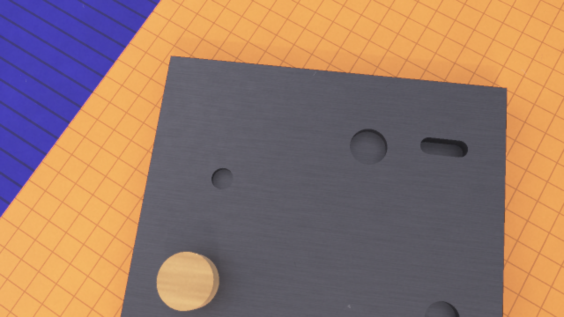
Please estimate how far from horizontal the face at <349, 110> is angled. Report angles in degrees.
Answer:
0
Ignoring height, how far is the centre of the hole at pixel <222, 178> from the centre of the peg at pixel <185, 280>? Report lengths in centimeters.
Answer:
5.4
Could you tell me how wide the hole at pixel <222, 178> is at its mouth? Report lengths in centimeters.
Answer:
1.2
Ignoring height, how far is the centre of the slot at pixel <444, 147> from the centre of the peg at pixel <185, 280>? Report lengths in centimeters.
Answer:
14.7
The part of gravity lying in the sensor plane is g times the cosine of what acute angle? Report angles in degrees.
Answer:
76
